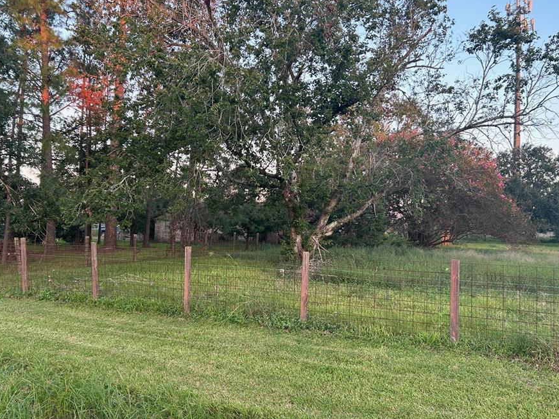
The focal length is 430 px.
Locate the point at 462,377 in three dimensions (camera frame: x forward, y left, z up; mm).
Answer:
(4284, -1825, -1682)

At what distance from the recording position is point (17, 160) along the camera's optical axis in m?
14.2

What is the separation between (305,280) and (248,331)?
1105mm

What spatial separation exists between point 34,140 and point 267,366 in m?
13.5

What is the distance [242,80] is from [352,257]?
696 cm

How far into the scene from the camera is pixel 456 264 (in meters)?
5.41

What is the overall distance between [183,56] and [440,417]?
8.91 meters

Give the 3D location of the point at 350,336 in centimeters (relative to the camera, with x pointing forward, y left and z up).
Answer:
(575, -95, -171)

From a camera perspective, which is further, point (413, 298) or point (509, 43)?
point (509, 43)

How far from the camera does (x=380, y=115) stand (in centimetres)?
1267

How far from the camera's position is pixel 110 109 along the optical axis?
11.0 m

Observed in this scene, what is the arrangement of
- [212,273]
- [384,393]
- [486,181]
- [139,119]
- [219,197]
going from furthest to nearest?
[486,181], [219,197], [139,119], [212,273], [384,393]

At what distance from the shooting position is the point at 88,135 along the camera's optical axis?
1808cm

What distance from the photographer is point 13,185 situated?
571 inches

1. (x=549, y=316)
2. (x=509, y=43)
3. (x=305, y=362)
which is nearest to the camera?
(x=305, y=362)

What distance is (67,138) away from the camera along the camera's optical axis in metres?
16.7

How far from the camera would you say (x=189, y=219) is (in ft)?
57.9

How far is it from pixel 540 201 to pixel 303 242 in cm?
3455

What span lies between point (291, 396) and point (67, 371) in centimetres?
222

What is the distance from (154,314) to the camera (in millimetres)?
6941

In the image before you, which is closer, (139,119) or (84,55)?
(139,119)

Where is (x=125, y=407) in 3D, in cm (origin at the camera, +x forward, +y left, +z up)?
(343, 126, -162)

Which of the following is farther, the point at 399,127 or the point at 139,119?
the point at 399,127
